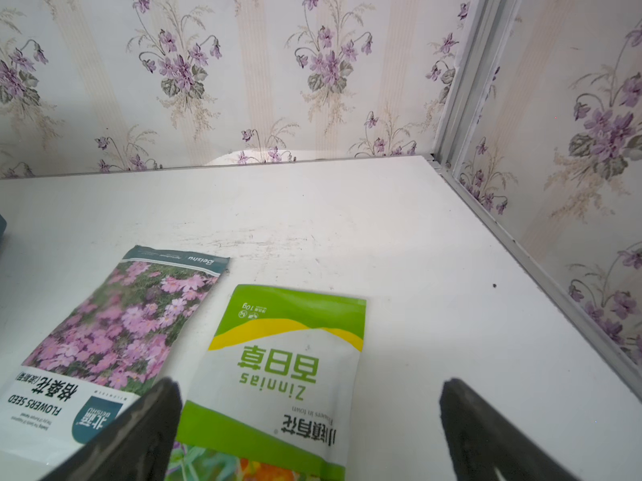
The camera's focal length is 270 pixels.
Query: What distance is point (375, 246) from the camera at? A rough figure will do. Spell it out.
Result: thirty centimetres
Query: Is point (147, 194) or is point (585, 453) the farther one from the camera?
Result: point (147, 194)
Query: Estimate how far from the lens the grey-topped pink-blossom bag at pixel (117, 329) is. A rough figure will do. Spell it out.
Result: twenty-one centimetres
